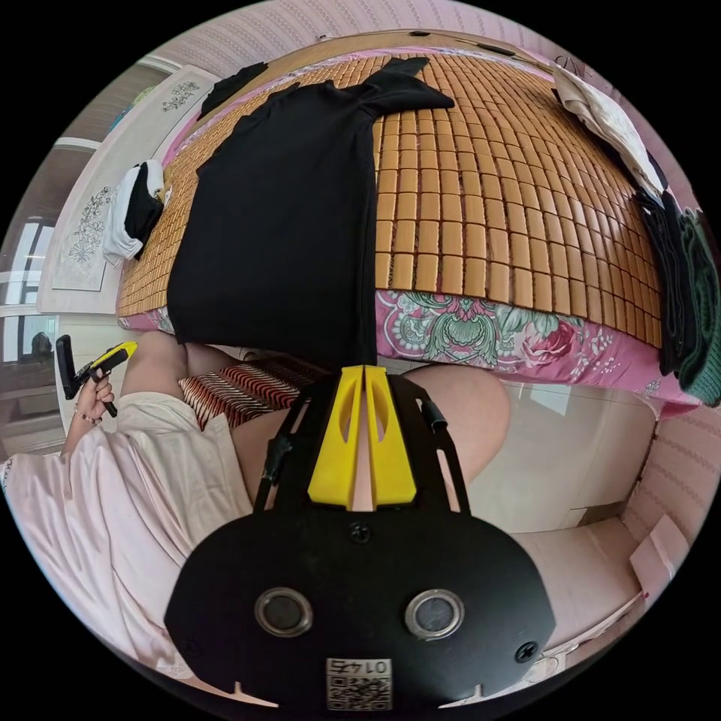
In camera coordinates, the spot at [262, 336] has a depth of 292 mm.
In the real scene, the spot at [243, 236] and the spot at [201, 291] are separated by 126 mm, point to point.
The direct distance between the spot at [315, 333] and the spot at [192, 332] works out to 309 mm.
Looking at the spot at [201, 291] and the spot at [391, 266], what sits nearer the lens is the spot at [391, 266].
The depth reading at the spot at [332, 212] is 217 mm.
